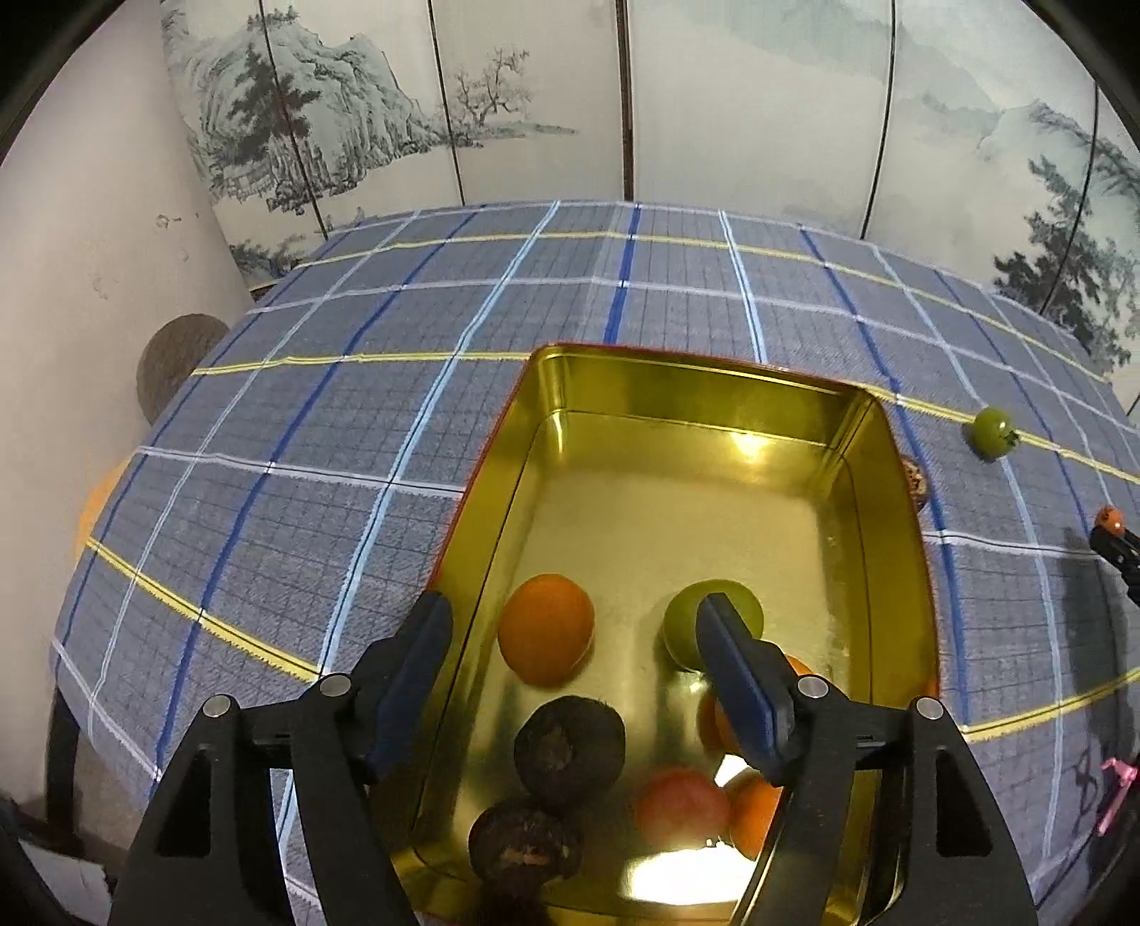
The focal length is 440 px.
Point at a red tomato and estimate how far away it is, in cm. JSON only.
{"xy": [678, 808], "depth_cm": 10.7}
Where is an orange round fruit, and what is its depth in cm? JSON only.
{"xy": [548, 615], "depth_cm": 14.6}
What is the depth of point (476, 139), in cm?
78.8
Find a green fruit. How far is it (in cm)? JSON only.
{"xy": [678, 628], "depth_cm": 14.7}
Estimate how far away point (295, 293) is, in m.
0.407
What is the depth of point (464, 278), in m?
0.365
